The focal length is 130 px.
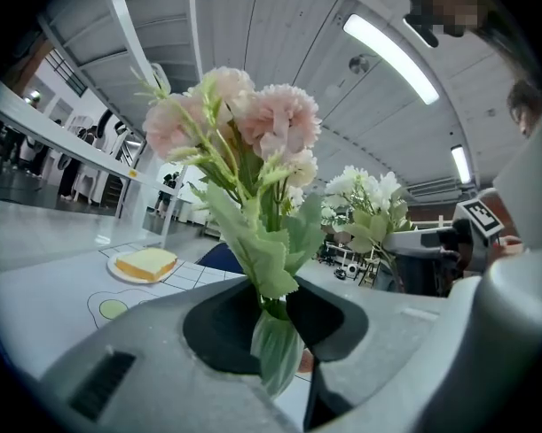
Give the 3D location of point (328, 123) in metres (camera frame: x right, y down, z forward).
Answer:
(1.026, -1.649, 1.951)

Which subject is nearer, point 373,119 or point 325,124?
point 373,119

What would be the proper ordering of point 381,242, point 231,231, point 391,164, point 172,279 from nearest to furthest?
1. point 231,231
2. point 381,242
3. point 172,279
4. point 391,164

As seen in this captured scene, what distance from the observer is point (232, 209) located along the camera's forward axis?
0.073 metres

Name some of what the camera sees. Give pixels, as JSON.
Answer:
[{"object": "pale green glass vase", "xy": [277, 353]}, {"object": "yellow sandwich", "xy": [145, 265]}]

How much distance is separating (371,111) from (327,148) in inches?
49.73

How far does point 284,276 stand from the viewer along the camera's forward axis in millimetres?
78

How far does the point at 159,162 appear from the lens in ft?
3.911

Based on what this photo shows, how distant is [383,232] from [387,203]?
81 mm

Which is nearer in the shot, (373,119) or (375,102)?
(375,102)

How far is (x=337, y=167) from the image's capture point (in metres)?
3.252

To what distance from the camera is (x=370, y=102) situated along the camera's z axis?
4.079ft

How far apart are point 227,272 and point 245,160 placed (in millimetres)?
431

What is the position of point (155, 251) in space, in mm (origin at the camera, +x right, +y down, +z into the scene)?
(-317, 102, 299)

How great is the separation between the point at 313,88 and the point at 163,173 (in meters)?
4.478

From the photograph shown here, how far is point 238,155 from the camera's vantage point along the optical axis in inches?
3.59

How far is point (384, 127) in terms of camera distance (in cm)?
154.9

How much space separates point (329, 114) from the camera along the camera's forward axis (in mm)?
1750
